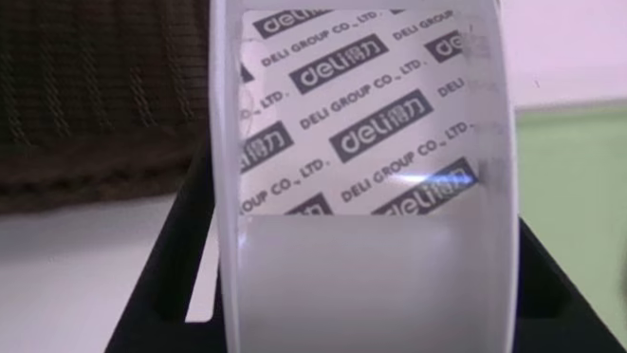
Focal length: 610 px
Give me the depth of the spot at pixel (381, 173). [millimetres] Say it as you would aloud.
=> seventy-seven millimetres
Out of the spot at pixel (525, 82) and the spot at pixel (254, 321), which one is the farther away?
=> the spot at pixel (525, 82)
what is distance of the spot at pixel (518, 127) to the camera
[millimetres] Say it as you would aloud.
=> three hundred thirty-three millimetres
